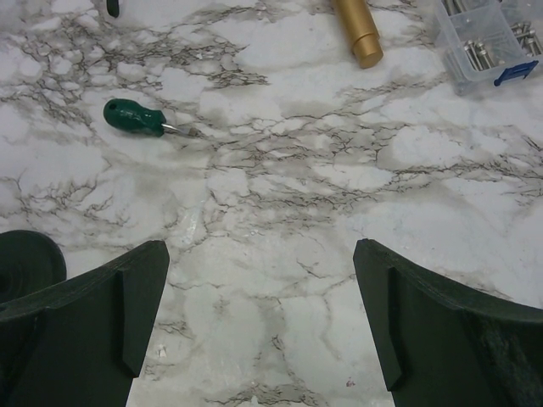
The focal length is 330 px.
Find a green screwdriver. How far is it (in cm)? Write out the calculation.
Position in the image: (125, 114)
Endpoints: (144, 134), (153, 110)
Size in pixels = √((153 − 144)² + (134 − 110)²) = 26 px
Real size ≈ 2.7 cm
Depth = focal length × real size ÷ size in pixels = 330 × 2.7 ÷ 26 = 34.3 cm
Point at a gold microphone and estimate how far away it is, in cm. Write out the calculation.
Position in the image: (365, 25)
Endpoints: (346, 35), (374, 24)
Size in pixels = √((374 − 346)² + (35 − 24)²) = 30 px
Real size ≈ 2.9 cm
Depth = focal length × real size ÷ size in pixels = 330 × 2.9 ÷ 30 = 31.9 cm
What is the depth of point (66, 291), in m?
0.09
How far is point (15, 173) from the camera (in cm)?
37.1
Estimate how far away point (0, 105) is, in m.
0.40
